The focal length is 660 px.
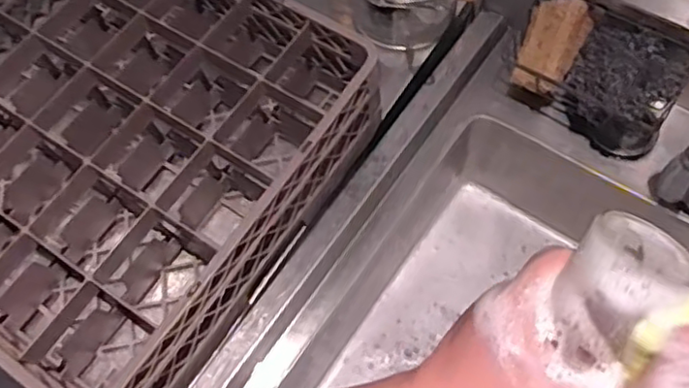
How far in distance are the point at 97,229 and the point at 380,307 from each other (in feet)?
1.342

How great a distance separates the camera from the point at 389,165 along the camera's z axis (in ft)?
2.709

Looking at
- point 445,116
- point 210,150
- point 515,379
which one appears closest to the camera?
point 515,379

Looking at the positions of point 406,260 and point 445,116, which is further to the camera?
point 406,260

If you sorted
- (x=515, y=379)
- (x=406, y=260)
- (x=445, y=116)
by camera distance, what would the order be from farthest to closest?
1. (x=406, y=260)
2. (x=445, y=116)
3. (x=515, y=379)

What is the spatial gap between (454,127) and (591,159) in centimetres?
18.0

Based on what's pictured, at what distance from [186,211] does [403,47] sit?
37.6cm

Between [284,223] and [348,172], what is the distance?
0.125m

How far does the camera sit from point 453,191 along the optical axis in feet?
3.372

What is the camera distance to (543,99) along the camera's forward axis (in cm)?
85.0

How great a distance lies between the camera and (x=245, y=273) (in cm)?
72.8

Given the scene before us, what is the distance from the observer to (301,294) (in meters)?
0.772

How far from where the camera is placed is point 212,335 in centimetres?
73.0

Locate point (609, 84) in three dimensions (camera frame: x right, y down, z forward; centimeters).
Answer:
(30.2, -12.5, 74.0)

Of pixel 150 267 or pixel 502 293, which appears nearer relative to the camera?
pixel 502 293

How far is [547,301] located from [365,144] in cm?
48.0

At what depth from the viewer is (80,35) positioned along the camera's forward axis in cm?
90.5

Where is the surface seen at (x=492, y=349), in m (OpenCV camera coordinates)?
(0.086, 0.089, 0.382)

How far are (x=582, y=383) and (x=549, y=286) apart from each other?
56 millimetres

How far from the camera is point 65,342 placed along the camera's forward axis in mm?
766

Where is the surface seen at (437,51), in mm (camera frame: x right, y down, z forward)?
(134, -204, 932)

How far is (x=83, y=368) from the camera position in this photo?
2.573 feet

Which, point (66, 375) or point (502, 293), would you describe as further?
point (66, 375)
